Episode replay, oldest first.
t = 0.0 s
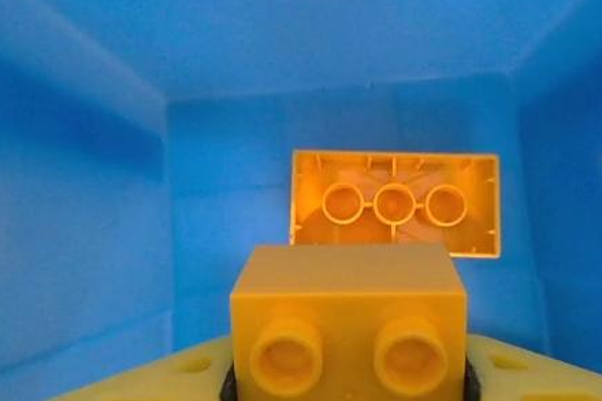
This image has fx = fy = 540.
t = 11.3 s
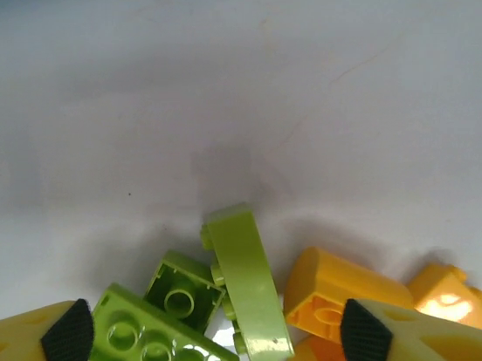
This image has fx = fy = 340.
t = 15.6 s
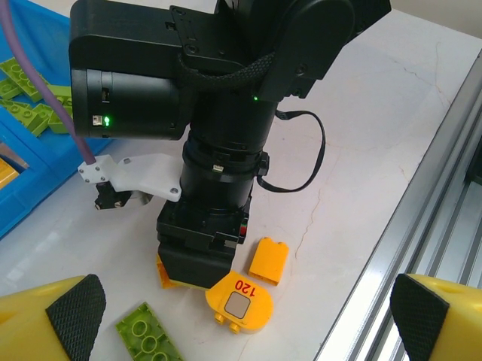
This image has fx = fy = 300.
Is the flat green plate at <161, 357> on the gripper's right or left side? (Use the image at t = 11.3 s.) The flat green plate at <161, 357>? left.
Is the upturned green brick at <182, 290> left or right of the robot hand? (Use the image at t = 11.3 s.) Should be left.
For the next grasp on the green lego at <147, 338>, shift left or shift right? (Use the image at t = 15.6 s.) Going by the photo, left.
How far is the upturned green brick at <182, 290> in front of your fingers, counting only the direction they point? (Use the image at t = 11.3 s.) 45 mm.
